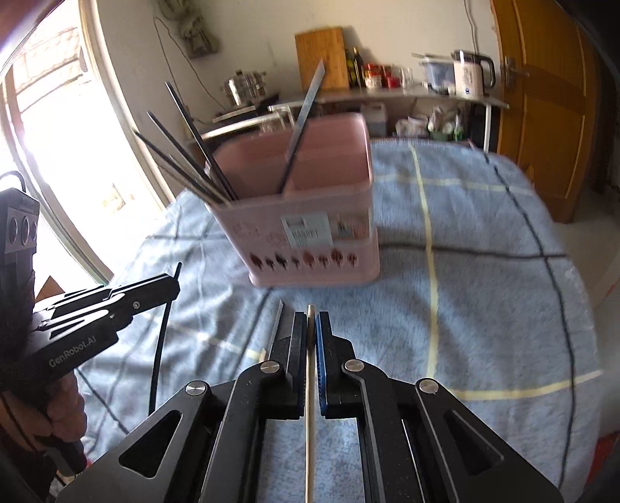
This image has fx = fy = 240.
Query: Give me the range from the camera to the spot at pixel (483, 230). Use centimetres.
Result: Around 23.7 cm.
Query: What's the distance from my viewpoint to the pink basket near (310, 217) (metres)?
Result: Around 0.189 m.
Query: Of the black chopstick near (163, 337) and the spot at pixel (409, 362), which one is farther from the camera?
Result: The black chopstick near (163, 337).
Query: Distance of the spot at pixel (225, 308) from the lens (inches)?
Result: Around 9.9 in.
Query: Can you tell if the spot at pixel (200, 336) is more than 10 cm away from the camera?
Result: Yes.
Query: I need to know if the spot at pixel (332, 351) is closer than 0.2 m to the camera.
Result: Yes.
